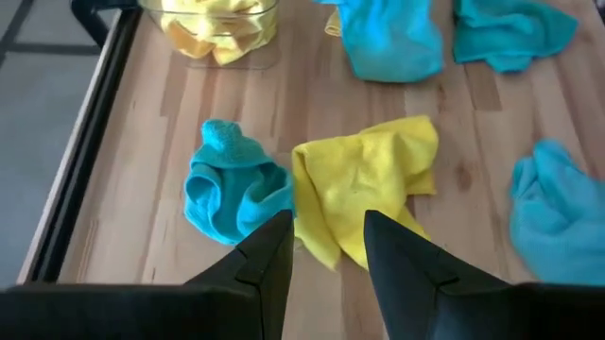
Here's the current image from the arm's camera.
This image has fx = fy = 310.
- Gripper needs to face the yellow towel near (202,27). What's the shift across and up/down? Give it in inches. Round it. Format: JSON Use signs: + is right and down.
- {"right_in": -5, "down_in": -4}
- Do you know how far the fingertips are from the light blue towel near (558,218)? Give it in inches. Round it. Format: JSON
- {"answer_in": 13}
- How much left-right adjustment before the fingers are lined up with the teal towel near (238,185)? Give it in inches. Round it. Format: JSON Count right as positive.
- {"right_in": -3}
